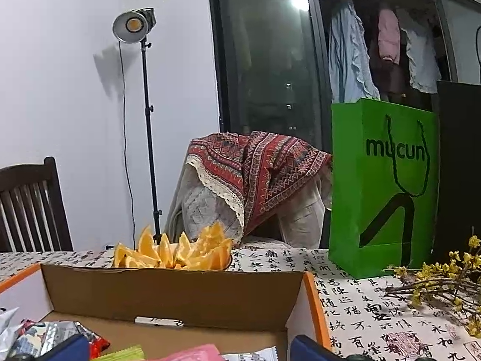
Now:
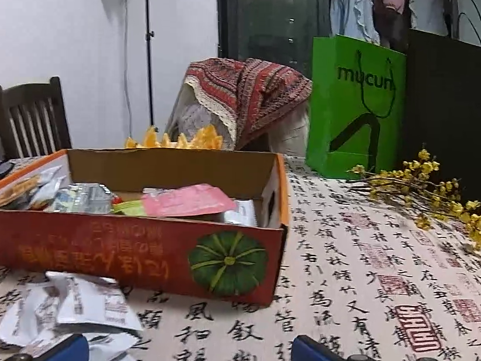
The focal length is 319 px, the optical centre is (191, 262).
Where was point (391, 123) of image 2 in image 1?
[426, 201]
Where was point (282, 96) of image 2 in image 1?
[292, 172]
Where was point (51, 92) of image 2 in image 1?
[46, 173]
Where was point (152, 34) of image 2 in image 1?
[151, 109]
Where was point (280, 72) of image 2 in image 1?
[288, 144]
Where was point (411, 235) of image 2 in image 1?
[467, 353]
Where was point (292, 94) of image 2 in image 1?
[302, 168]
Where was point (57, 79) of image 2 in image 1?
[51, 159]
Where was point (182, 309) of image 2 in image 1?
out of view
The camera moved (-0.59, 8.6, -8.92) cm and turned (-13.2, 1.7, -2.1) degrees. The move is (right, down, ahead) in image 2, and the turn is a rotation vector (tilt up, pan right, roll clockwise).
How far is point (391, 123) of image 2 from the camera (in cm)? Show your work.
Same point in image 1: (426, 201)
Lens distortion: too large to triangulate
Depth ≈ 47.0 cm
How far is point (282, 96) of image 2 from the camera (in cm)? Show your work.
Same point in image 1: (292, 172)
Lens distortion: too large to triangulate
Depth ≈ 99.8 cm
